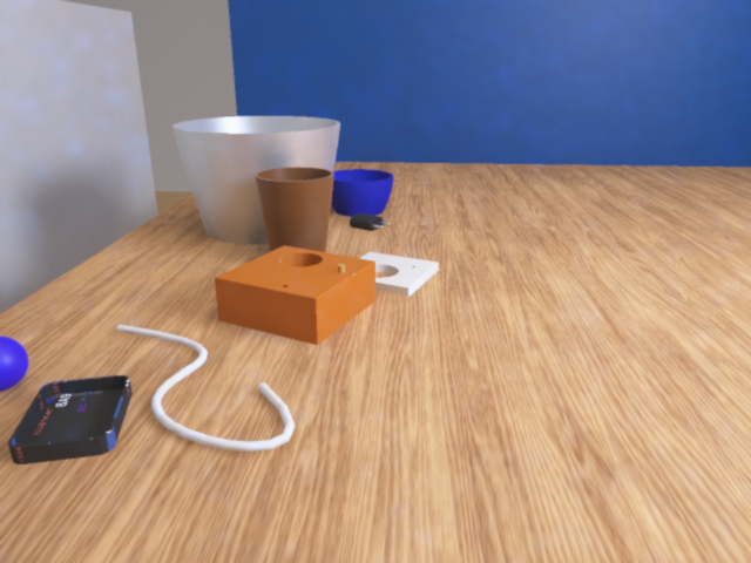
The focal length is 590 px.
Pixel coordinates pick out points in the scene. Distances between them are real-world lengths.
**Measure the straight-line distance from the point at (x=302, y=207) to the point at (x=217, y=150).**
14.4 centimeters

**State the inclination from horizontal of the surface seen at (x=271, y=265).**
0°

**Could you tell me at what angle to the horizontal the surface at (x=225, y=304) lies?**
90°

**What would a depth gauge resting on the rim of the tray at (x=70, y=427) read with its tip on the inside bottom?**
1.0 centimeters

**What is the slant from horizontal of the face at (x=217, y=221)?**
77°

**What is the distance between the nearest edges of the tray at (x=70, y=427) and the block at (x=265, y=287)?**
12.2 centimeters

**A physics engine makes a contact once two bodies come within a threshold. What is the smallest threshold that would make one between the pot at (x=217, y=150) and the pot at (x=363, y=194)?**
1.7 centimeters

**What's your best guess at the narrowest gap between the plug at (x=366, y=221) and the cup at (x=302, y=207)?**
11.5 centimeters

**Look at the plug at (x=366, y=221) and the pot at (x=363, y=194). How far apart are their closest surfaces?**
2.9 centimeters

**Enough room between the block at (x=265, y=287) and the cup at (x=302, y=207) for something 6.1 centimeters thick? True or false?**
false

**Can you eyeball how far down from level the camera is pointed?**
21°

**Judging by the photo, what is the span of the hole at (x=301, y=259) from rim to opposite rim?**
4.2 centimeters

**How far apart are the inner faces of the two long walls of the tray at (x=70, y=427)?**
5.4 centimeters

